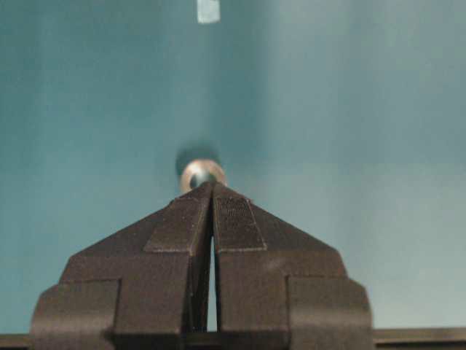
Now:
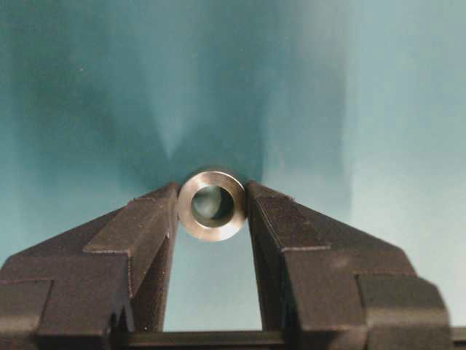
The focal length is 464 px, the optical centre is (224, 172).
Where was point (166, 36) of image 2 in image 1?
[177, 78]
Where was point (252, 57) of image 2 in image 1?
[229, 92]
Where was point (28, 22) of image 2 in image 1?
[93, 69]
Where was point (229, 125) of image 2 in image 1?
[214, 134]
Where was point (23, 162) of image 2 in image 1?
[82, 155]
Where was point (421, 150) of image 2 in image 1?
[336, 152]
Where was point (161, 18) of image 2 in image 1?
[174, 68]
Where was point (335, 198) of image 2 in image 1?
[282, 183]
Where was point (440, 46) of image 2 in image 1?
[344, 88]
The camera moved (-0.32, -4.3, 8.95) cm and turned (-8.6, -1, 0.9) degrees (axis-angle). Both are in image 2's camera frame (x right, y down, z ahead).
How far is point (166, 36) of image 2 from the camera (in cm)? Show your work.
Match in image 1: (177, 78)
Lens distortion: small
Without the rotation = (177, 78) rotated by (8.6, 1, -0.9) degrees = (181, 4)
Parallax in y = 4 - 36 = -32 px
Pixels from centre = 4 - 172 = -168 px
Depth = (focal length × move down - pixels from centre × move ahead) / parallax = (464 × (-4.3) - (-168) × 8.95) / (-32) = (-1995.2 - (-1503.6)) / (-32) = -491.6 / (-32) = 15.4 cm
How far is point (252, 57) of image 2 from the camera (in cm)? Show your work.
Match in image 1: (229, 92)
Lens distortion: small
Without the rotation = (229, 92) rotated by (8.6, 1, -0.9) degrees = (236, 18)
Parallax in y = 18 - 57 = -39 px
Pixels from centre = 18 - 172 = -154 px
Depth = (focal length × move down - pixels from centre × move ahead) / parallax = (464 × (-4.3) - (-154) × 8.95) / (-39) = (-1995.2 - (-1378.3)) / (-39) = -616.9 / (-39) = 15.8 cm
